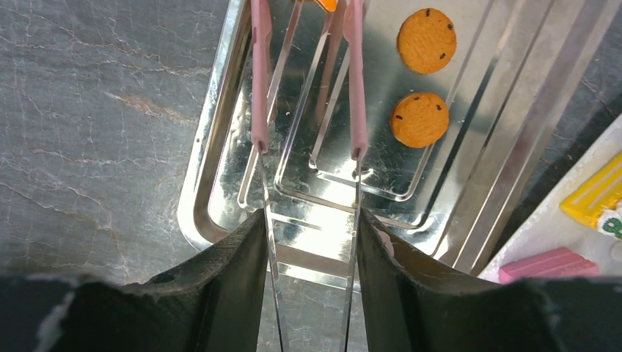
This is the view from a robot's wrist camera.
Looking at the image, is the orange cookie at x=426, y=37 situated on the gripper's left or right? Right.
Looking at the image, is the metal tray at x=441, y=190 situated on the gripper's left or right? Right.
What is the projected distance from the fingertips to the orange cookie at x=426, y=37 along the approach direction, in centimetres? 13.7 centimetres.
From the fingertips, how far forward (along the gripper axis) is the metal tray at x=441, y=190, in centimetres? 7.8 centimetres.
